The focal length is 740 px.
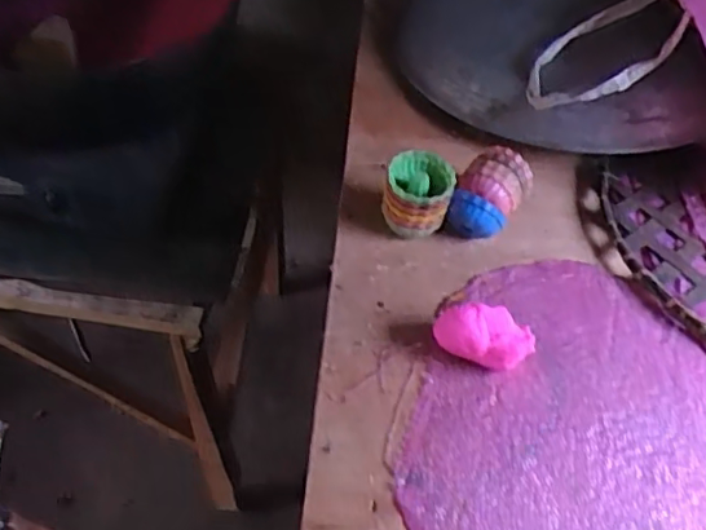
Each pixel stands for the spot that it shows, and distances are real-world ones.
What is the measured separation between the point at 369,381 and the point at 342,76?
732mm

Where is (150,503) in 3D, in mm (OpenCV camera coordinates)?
(-415, 489, 1516)

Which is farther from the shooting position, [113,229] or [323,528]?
[113,229]

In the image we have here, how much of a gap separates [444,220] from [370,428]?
230mm

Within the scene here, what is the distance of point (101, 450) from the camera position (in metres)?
1.555

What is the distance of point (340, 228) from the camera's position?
2.397ft

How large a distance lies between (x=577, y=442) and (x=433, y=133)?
1.291ft

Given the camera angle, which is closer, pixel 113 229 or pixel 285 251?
pixel 113 229

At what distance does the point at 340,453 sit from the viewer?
591mm

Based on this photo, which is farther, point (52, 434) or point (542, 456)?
point (52, 434)

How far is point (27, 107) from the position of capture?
2.999 ft

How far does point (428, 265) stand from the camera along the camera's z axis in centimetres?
71.7

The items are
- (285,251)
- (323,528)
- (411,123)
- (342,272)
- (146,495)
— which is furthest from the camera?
(285,251)

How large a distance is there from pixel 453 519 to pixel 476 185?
0.313 meters

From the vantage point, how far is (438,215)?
27.28 inches

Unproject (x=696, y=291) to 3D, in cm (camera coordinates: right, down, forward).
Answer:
(32.3, 2.5, 69.6)

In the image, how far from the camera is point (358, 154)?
79.8 cm

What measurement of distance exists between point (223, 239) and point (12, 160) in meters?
0.297

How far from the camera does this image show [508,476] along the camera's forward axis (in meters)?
0.586

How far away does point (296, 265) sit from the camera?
1.829m

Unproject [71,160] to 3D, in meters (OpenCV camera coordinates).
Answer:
(-0.370, -0.137, 0.971)

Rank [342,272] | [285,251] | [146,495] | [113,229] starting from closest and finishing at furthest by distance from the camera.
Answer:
[342,272] → [113,229] → [146,495] → [285,251]

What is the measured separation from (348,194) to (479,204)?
141 millimetres
